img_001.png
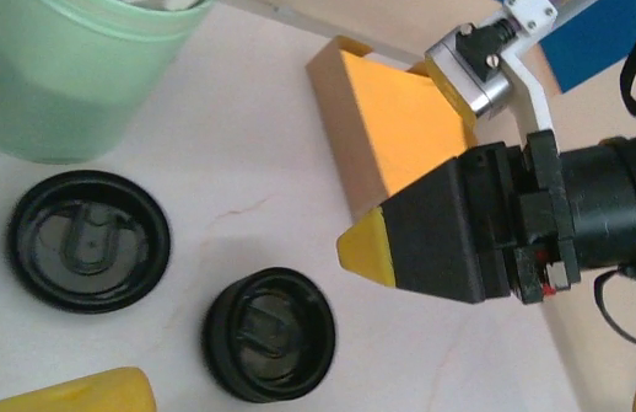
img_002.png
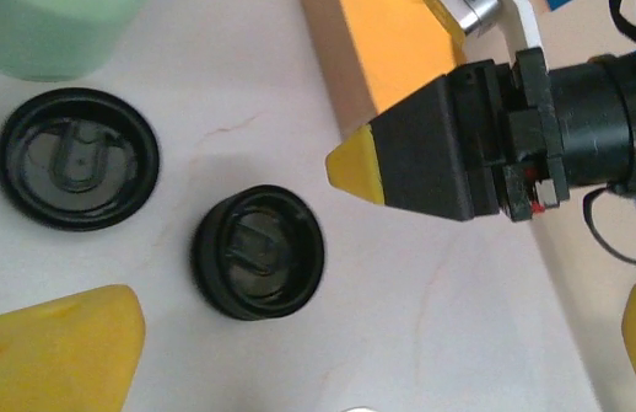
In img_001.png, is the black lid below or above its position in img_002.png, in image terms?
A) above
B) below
B

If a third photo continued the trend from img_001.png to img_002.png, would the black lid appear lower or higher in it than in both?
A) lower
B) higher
B

